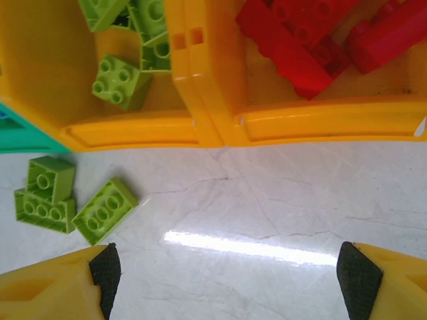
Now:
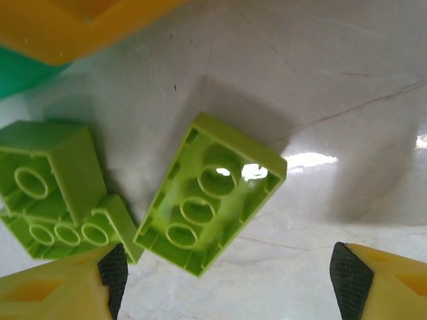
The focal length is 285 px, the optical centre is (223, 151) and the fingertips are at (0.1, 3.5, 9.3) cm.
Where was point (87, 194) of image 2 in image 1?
[62, 194]
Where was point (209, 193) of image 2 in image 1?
[108, 207]
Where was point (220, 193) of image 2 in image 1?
[112, 208]
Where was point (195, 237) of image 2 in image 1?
[97, 226]
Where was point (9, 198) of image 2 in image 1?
[29, 185]
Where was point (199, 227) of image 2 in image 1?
[100, 222]
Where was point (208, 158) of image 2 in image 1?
[112, 194]
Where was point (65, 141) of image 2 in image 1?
[64, 170]
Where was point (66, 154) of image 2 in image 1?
[63, 175]
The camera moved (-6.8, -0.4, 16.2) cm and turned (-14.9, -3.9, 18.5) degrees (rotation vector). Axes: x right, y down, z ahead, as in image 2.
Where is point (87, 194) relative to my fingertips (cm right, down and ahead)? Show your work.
Match in image 1: (62, 194)
Lens distortion: small
Without the rotation = (62, 194) rotated by (14.9, 3.9, -18.5) degrees = (99, 164)
Shift in y = 164 - 194 = -30 px
Pixels from centre = 164 - 151 = 13 px
Depth = (focal length · move down - pixels from centre · move ahead) / shift = (285 · (-0.4) - 13 · 16.2) / (-30) = (-114 - 210.6) / (-30) = -324.6 / (-30) = 10.8 cm
Right of the camera = (x - centre x) · depth / focal length = (87 - 223) · 10.8 / 285 = -5.2 cm
Down from the camera = (y - centre y) · depth / focal length = (194 - 151) · 10.8 / 285 = 1.6 cm
From the fingertips = (right, down, depth) - fingertips = (-5.2, 1.6, 10.8) - (0.1, 3.5, 9.3) = (-5.3, -1.9, 1.5) cm
Between the fingers? no
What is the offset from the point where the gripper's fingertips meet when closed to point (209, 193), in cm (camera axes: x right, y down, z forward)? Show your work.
Match in image 1: (108, 207)
Lens distortion: too large to triangulate
Depth by eye ≈ 9.3 cm
Right of the camera = (x - centre x) · depth / focal length = (209 - 223) · 9.3 / 285 = -0.5 cm
Down from the camera = (y - centre y) · depth / focal length = (193 - 151) · 9.3 / 285 = 1.4 cm
From the fingertips = (right, down, depth) - fingertips = (-0.5, 1.4, 9.3) - (0.1, 3.5, 9.3) = (-0.6, -2.1, 0.0) cm
Between the fingers? no
